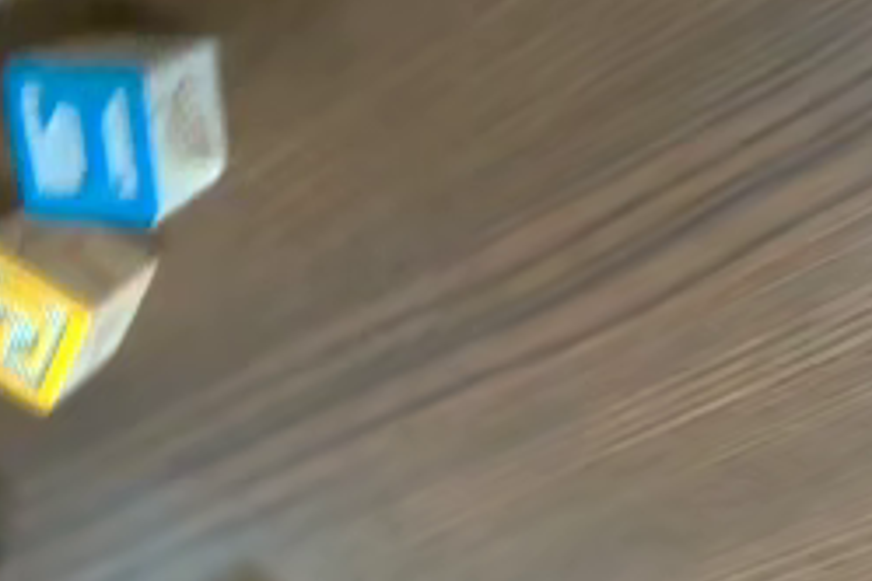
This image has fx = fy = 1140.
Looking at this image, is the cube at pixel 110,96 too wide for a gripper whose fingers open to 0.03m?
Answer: yep
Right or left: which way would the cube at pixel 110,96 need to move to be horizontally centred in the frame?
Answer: right
